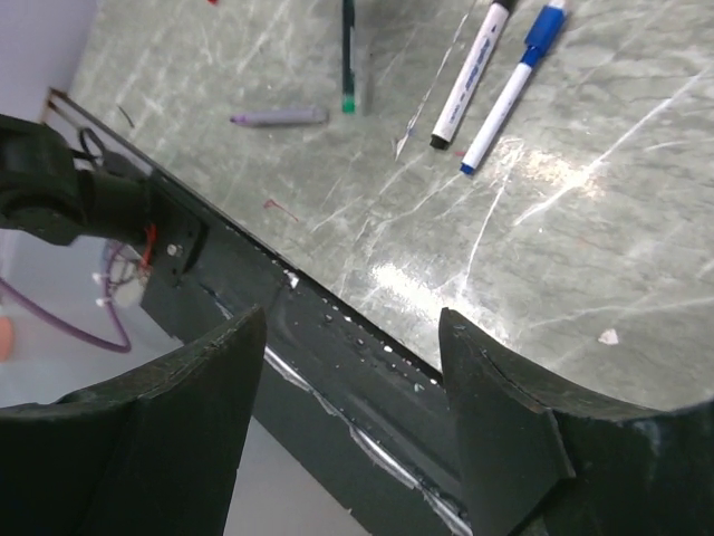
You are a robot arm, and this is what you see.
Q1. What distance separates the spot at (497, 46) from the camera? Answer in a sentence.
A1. Seen from the camera, the spot at (497, 46) lies at a depth of 277 mm.

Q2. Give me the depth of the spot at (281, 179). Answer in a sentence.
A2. The estimated depth of the spot at (281, 179) from the camera is 365 mm.

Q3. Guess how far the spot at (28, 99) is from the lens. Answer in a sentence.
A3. The spot at (28, 99) has a depth from the camera of 580 mm.

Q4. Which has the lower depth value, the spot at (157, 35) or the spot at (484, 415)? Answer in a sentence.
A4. Looking at the spot at (157, 35) and the spot at (484, 415), the camera sits closer to the spot at (484, 415).

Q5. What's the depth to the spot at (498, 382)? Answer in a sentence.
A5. The range from the camera to the spot at (498, 382) is 84 mm.

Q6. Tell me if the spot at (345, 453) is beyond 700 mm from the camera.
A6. no

